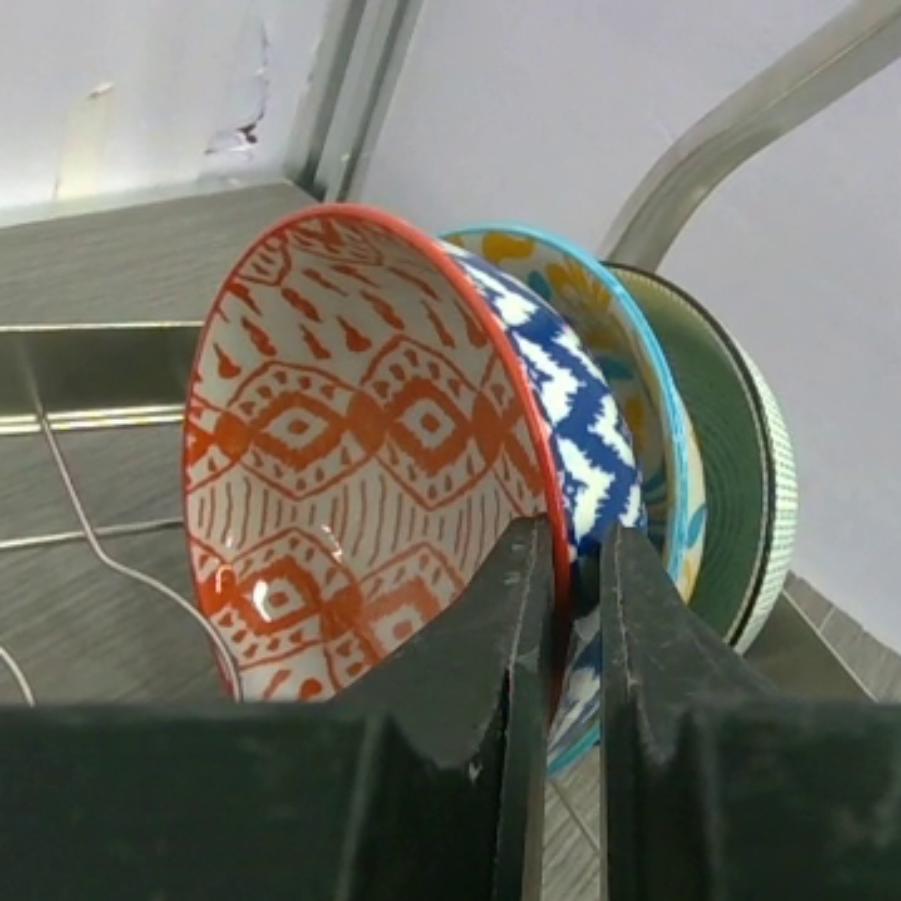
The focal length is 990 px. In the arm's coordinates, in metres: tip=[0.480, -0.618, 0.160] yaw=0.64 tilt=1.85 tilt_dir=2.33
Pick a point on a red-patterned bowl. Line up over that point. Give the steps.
Red-patterned bowl: at (367, 432)
Where the gripper would land: (568, 548)
Gap right in the picture ≈ -0.033 m
Gap up in the picture ≈ 0.058 m
Picture right, in the arm's axes = (cos(yaw), sin(yaw)) = (cos(0.64), sin(0.64)) = (0.802, 0.597)
Picture up, in the arm's axes = (-sin(yaw), cos(yaw)) = (-0.597, 0.802)
Move = gap right × picture right + gap up × picture up = -0.033 × (0.802, 0.597) + 0.058 × (-0.597, 0.802) = (-0.061, 0.027) m
Target = tip + move = (0.480, -0.618) + (-0.061, 0.027) = (0.419, -0.591) m
Length of the move = √((-0.061)² + 0.027²) = 0.067 m
Lined up already (within 0.02 m)? 0.067 ≥ 0.02, so no
